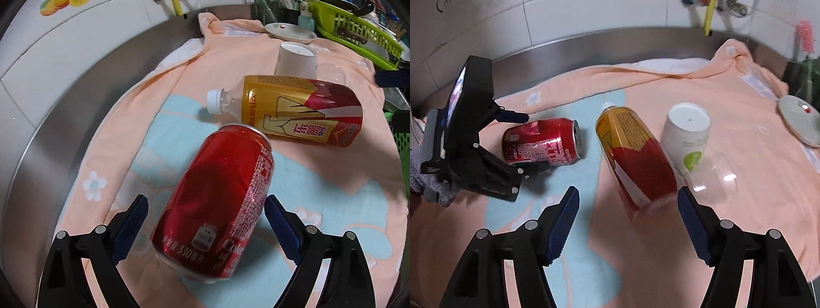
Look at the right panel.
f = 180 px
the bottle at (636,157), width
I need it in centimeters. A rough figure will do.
I'd put it at 6 cm.
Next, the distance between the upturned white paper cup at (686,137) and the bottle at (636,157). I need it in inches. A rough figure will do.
It comes to 2 in.
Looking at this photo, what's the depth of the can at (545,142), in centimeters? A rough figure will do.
Roughly 22 cm.
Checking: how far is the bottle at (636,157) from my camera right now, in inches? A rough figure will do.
About 7 in.
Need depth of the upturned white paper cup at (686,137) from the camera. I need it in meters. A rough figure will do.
0.19 m from the camera.
